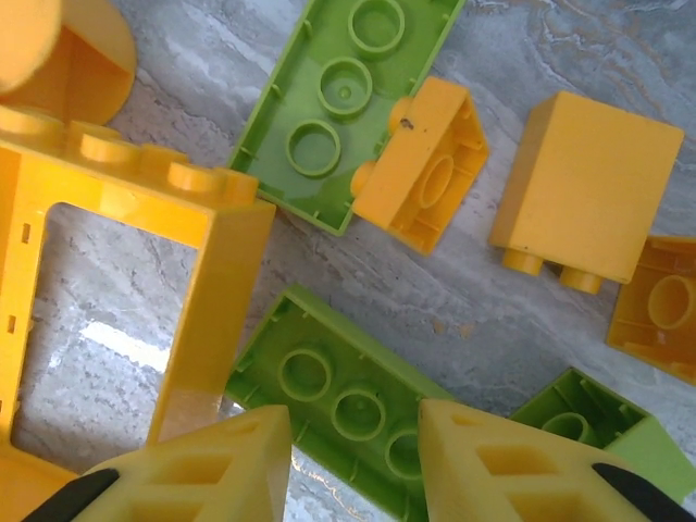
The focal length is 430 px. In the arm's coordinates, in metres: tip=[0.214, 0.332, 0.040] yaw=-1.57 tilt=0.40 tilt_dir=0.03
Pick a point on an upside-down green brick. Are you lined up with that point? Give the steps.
Upside-down green brick: pixel (326, 381)
Where the gripper would land: (354, 408)
Error right in the image ≈ -0.006 m
Error up in the image ≈ 0.007 m
Image right, in the arm's axes = (cos(yaw), sin(yaw)) = (cos(-1.57), sin(-1.57)) = (0.001, -1.000)
Image up, in the arm's axes = (-sin(yaw), cos(yaw)) = (1.000, 0.001)
Move = error right × image right + error up × image up = -0.006 × (0.001, -1.000) + 0.007 × (1.000, 0.001) = (0.007, 0.006) m
New position = tip + move = (0.214, 0.332) + (0.007, 0.006) = (0.221, 0.338) m
Length of the move = √(0.007² + 0.006²) = 0.009 m
Lined up (within 0.02 m)? 0.009 < 0.02, so yes
